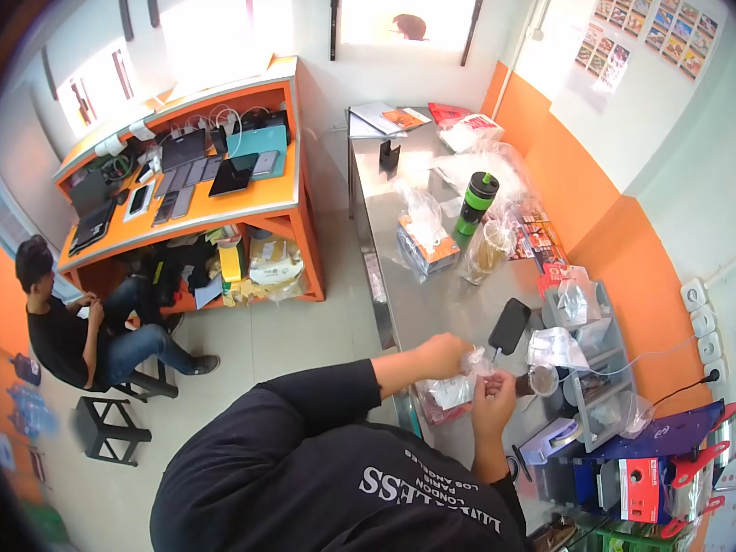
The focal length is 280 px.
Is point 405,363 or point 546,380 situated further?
point 546,380

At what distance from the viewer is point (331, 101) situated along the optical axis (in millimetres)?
1227

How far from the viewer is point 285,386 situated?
1.245 ft

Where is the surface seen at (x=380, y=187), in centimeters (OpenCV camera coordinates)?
(4.3, -33.2, 102.8)

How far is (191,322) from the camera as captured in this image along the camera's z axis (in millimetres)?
1528

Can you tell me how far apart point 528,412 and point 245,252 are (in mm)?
1705

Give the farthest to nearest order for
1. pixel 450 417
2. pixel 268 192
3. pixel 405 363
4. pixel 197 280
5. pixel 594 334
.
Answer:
pixel 197 280 → pixel 268 192 → pixel 594 334 → pixel 450 417 → pixel 405 363

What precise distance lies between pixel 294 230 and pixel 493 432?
92.9 cm

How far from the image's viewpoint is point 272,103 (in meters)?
1.093

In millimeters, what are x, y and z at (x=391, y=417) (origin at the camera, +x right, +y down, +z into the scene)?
(110, 720, 1307)

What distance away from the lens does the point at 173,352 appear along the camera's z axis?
1.178 metres

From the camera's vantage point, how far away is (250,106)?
1.079 m

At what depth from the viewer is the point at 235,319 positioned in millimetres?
1571

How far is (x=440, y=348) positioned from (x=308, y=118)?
4.359 ft

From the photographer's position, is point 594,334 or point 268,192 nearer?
point 594,334

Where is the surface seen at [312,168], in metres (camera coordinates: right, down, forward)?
(-0.353, -0.667, 1.647)

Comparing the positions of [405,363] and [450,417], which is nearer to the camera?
[405,363]

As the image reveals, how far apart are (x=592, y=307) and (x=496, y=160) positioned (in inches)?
24.73

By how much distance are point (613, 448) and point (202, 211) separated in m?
1.510

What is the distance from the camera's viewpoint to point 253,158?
103.3 centimetres

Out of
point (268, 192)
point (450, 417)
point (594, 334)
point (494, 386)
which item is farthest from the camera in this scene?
point (268, 192)

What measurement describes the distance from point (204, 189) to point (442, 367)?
1.030 meters

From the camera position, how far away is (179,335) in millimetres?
1456
